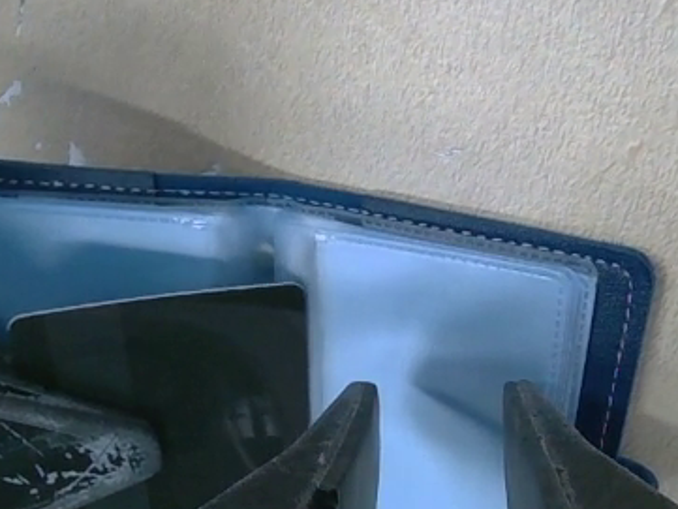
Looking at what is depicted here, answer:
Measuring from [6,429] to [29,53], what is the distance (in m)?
0.087

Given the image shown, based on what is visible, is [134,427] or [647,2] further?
[134,427]

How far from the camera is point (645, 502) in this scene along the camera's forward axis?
8.3cm

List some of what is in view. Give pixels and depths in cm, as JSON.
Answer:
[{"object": "card", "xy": [183, 367], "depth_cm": 16.5}]

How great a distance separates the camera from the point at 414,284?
155 millimetres

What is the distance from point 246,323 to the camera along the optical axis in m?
0.165

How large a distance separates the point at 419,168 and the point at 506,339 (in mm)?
36

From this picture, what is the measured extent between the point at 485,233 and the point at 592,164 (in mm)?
24

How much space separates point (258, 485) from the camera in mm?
96

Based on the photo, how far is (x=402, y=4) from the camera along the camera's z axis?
0.150m

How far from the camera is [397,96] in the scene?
15.5 centimetres

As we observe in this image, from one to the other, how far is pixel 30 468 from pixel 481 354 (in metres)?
0.087

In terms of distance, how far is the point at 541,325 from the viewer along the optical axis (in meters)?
0.145

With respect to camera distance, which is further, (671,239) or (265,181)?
(265,181)

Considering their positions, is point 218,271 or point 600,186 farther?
point 218,271

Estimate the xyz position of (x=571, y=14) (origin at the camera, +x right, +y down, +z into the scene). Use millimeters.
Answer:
(39, -40, 136)

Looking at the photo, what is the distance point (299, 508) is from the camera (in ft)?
0.284

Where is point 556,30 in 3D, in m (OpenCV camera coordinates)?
(0.037, -0.038, 0.138)
